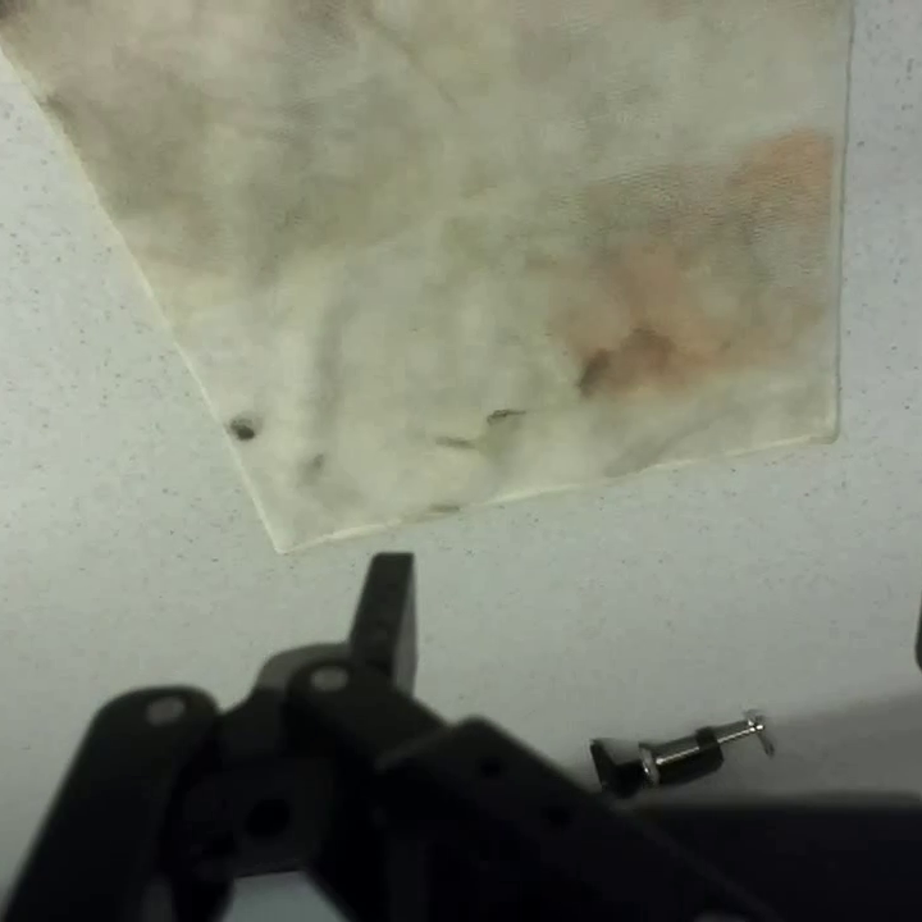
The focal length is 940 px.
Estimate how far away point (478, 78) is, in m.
0.345
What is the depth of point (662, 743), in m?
0.649
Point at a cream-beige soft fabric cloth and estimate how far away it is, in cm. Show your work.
Location: (475, 209)
Endpoints: (145, 274), (836, 274)
Apparent size = 836 − 145 = 691 px
Physical size ≈ 29.5 cm
Distance from the camera = focal length × physical size / apparent size = 940 × 29.5 / 691 = 40.1 cm
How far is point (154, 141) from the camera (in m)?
0.356
